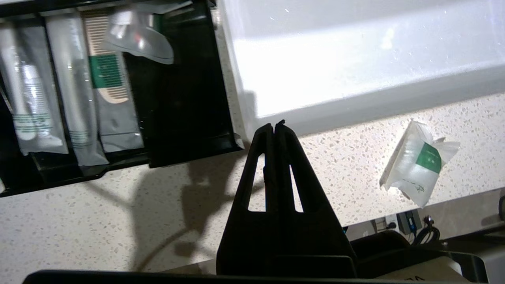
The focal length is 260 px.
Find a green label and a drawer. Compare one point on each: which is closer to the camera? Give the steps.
Green label: at (428, 161), depth: about 28.5 cm
Drawer: at (178, 89), depth: about 24.3 cm
Compare the depths: 24.3 < 28.5
Answer: drawer
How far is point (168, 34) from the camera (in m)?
0.227
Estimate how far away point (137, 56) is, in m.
0.229
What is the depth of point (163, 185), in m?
0.283
